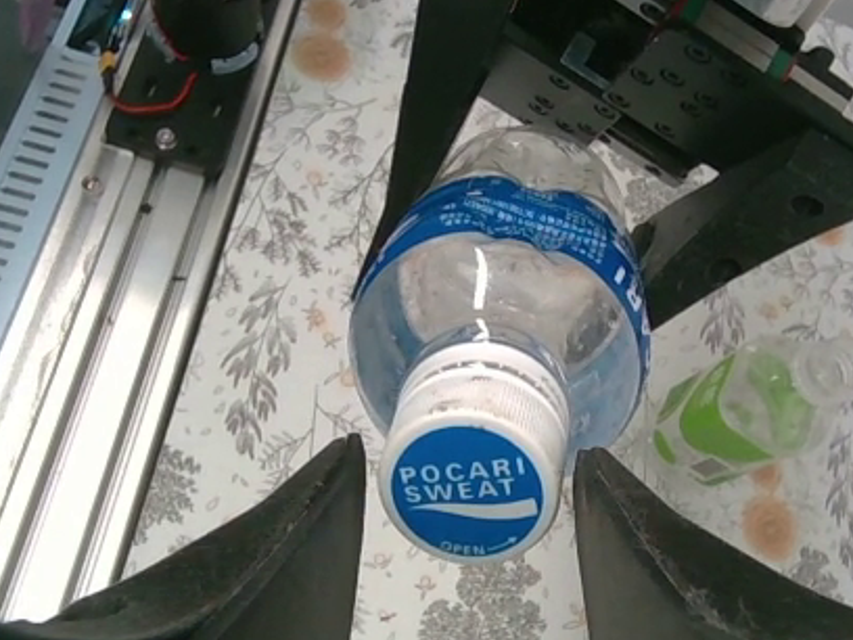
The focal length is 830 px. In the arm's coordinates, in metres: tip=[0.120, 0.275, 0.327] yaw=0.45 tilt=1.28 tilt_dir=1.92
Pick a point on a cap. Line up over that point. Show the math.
Cap: pixel (471, 473)
Going straight down, the gripper lands at: (469, 464)
Offset right in the picture ≈ -0.006 m
Offset up in the picture ≈ -0.007 m
Picture right, in the arm's axes = (cos(yaw), sin(yaw)) = (cos(0.45), sin(0.45)) = (0.900, 0.435)
Picture up, in the arm's axes = (-sin(yaw), cos(yaw)) = (-0.435, 0.900)
Move = offset right * picture right + offset up * picture up = -0.006 * (0.900, 0.435) + (-0.007) * (-0.435, 0.900) = (-0.002, -0.009) m
Target = tip + move = (0.120, 0.275) + (-0.002, -0.009) = (0.118, 0.266) m
Distance to move = sqrt((-0.002)^2 + (-0.009)^2) = 0.009 m
Lined up already (within 0.02 m)? 0.009 < 0.02, so yes
